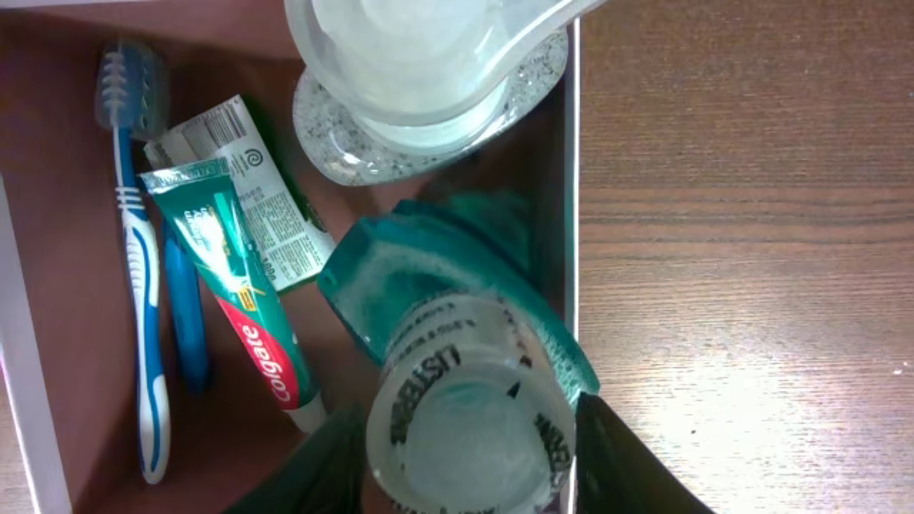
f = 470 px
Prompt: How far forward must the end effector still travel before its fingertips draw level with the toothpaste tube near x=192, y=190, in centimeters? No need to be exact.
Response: ~10 cm.

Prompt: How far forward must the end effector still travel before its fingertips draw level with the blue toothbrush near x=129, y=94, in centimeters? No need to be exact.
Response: ~12 cm.

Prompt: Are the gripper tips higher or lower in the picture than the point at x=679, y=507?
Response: Higher.

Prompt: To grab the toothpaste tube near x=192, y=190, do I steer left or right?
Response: Left.

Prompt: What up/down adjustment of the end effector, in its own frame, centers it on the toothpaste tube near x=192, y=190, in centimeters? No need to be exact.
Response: Up: 2 cm.

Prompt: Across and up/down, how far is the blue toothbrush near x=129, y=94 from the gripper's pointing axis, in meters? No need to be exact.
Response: Left: 0.13 m; up: 0.05 m.

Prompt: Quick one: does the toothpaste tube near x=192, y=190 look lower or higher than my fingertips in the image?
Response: Higher.

